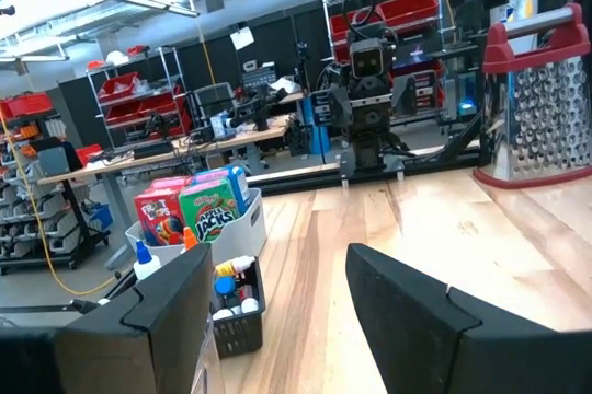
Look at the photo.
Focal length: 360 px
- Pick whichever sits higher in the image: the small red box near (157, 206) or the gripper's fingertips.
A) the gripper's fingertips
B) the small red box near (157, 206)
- B
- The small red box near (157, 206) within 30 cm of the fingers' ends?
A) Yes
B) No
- B
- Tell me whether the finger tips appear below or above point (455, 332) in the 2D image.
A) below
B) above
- B
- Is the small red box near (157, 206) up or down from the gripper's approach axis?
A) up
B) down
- B
